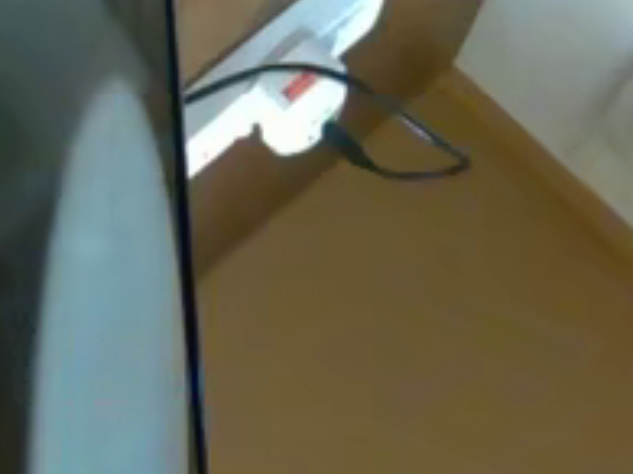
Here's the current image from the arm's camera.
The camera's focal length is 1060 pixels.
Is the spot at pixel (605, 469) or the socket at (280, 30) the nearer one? The socket at (280, 30)
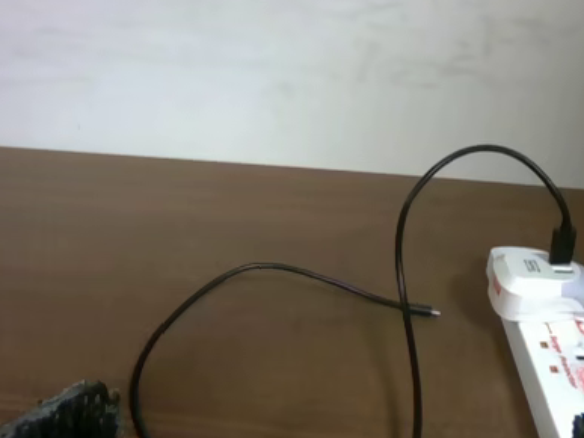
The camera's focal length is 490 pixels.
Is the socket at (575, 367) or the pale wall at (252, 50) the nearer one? The socket
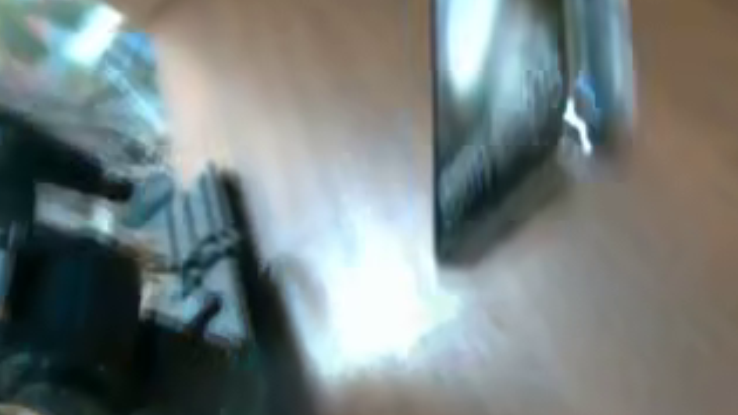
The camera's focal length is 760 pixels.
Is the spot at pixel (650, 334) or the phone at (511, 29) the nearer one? The phone at (511, 29)
